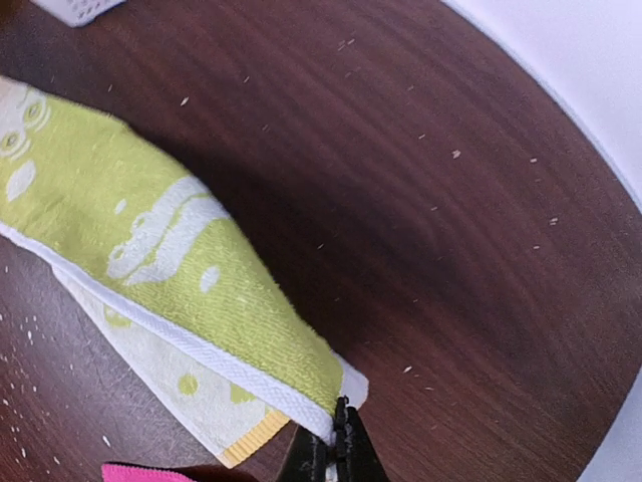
Question: What is the distance between the spot at pixel [413, 136] and the spot at pixel [410, 26], measured point to point? Use mm. Return JSON.
Answer: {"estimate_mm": 131}

Question: How far is the spot at pixel [424, 53] from the spot at pixel [441, 261]? Use mm. Return JSON.
Answer: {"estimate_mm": 195}

Question: Can you measure the spot at pixel [546, 399] to the spot at pixel [427, 161]? Use mm. Return JSON.
Answer: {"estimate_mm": 231}

